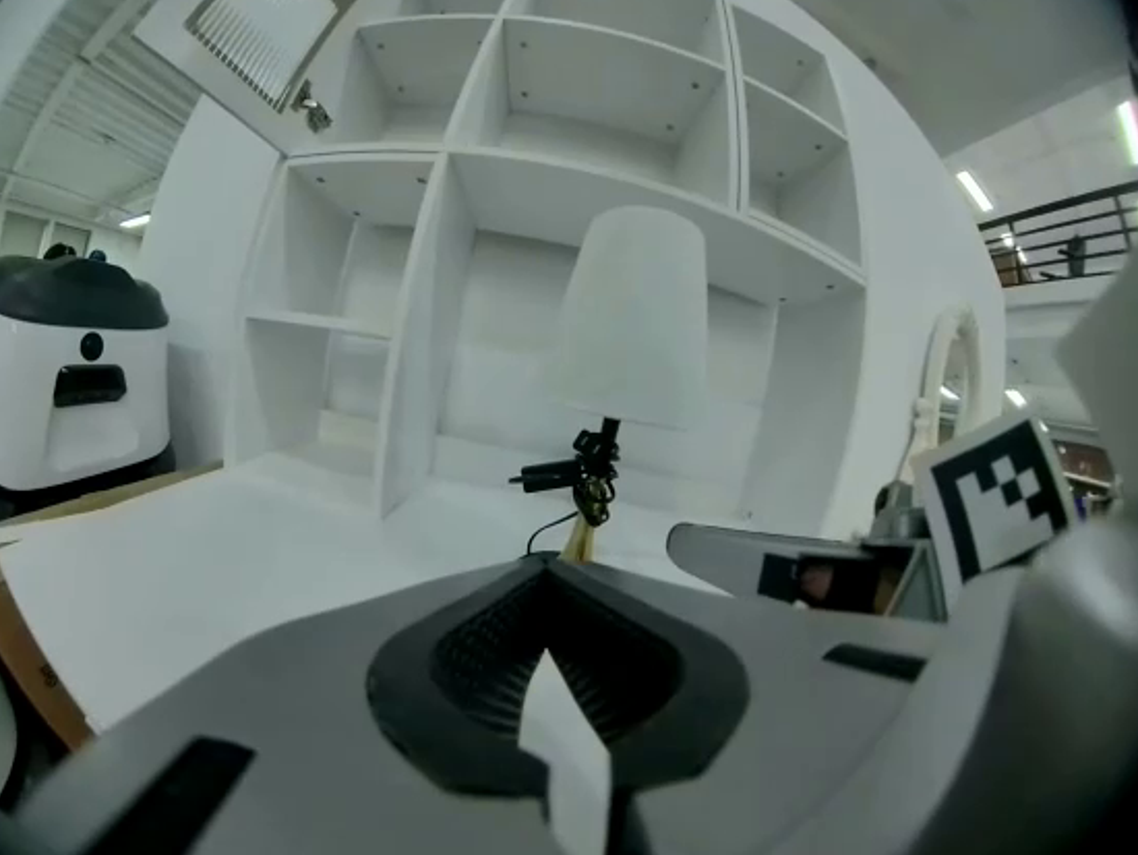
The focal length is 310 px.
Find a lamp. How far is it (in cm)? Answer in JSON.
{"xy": [634, 323], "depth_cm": 21.2}
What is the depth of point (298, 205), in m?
0.361
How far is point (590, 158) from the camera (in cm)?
54.1
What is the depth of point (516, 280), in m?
0.575
